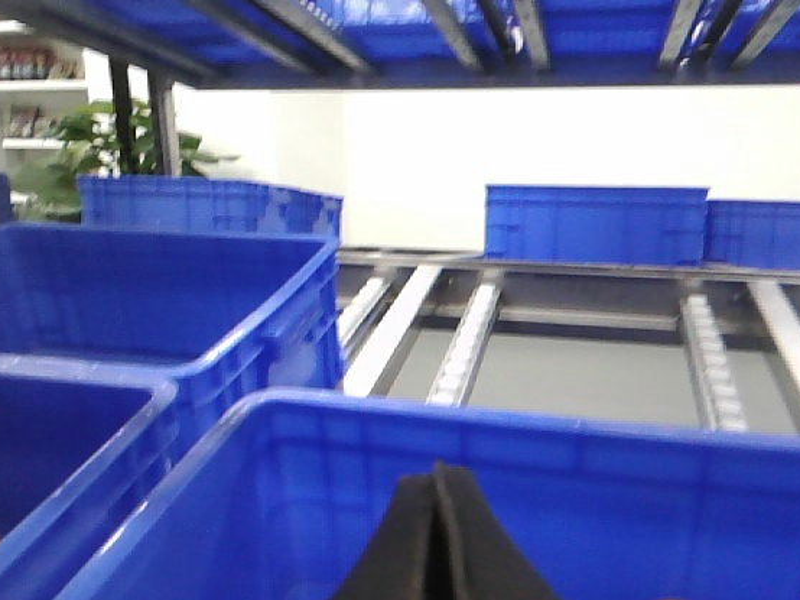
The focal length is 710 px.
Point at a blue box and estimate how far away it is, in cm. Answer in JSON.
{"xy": [562, 224], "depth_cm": 143.6}
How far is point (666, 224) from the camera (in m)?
1.390
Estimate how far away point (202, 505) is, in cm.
39.8
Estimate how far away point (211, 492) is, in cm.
40.6
